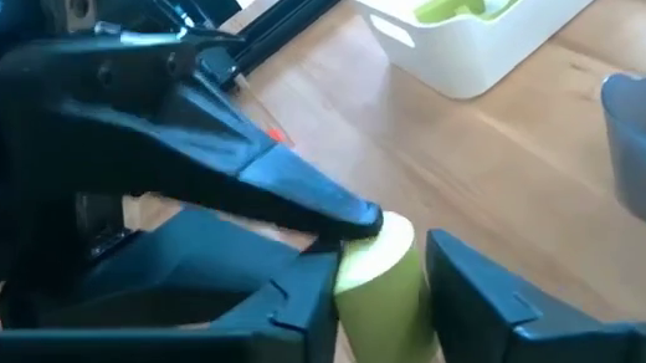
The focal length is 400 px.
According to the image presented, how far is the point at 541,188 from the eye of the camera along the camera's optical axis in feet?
0.82

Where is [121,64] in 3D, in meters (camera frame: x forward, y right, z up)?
(0.099, -0.048, 0.028)

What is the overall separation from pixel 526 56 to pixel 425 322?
0.29 meters

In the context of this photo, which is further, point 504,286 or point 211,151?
point 211,151

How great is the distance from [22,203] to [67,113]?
0.103ft

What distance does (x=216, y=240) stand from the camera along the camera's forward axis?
0.13m

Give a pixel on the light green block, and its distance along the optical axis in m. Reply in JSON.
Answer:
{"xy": [379, 279], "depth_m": 0.087}

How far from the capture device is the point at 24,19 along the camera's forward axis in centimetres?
10.7

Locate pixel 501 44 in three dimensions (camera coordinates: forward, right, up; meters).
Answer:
(0.290, 0.133, 0.102)

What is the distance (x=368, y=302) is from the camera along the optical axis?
0.09m

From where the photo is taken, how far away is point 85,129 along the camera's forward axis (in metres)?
0.10

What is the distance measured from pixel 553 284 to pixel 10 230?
24.0 centimetres

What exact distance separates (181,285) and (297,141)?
29.4 centimetres

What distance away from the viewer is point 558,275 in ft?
0.71

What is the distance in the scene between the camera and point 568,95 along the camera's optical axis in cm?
27.9

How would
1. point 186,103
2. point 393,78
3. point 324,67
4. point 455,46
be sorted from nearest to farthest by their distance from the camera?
point 186,103 → point 455,46 → point 393,78 → point 324,67

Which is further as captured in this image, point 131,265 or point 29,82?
point 131,265

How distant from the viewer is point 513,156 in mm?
274
